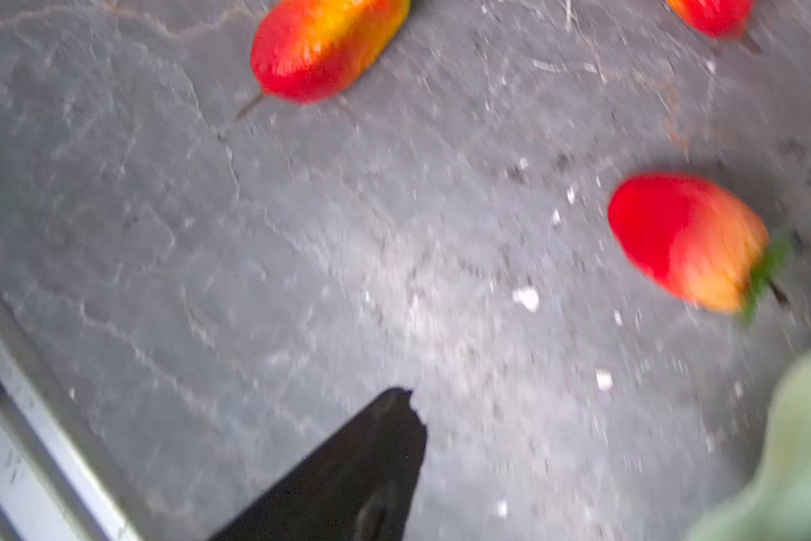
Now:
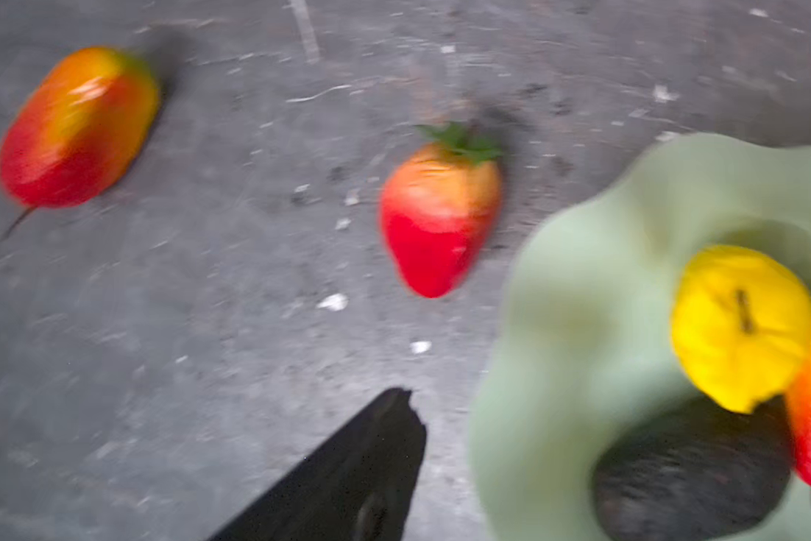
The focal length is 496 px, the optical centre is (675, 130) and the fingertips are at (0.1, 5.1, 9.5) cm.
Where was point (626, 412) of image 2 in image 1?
out of view
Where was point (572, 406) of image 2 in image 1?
[759, 530]
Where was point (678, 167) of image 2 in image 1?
out of view
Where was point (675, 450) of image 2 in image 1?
out of view
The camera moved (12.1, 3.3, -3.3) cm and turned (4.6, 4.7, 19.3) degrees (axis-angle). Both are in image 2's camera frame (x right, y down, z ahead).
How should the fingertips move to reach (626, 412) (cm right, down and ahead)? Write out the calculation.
In image 1: out of view, so can't triangulate
Depth by eye ≈ 24.8 cm
Right of the camera ≈ -2.5 cm
Down from the camera ≈ 13.2 cm
From the fingertips = (right, down, depth) − fingertips = (-2.5, 13.2, 24.8) − (0.1, 5.1, 9.5) = (-2.6, 8.1, 15.3) cm
Between the fingers? no
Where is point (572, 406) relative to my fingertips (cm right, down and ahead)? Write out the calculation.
In image 1: (759, 530)
Lens distortion: small
Without the rotation = (759, 530) rotated by (-4.6, -4.7, -19.3) degrees = (862, 542)
Disparity in x = 862 − 572 = 290 px
Pixels from centre = 862 − 675 = 187 px
Depth = (focal length × move right − pixels from centre × move ahead) ÷ disparity = (496 × 12.1 − 187 × (-3.3)) ÷ 290 = (6001.6 − (-617.1)) ÷ 290 = 6618.7 ÷ 290 = 22.8 cm
Right of the camera ≈ -4.7 cm
Down from the camera ≈ 11.9 cm
From the fingertips = (right, down, depth) − fingertips = (-4.7, 11.9, 22.8) − (0.1, 5.1, 9.5) = (-4.8, 6.8, 13.3) cm
Between the fingers? no
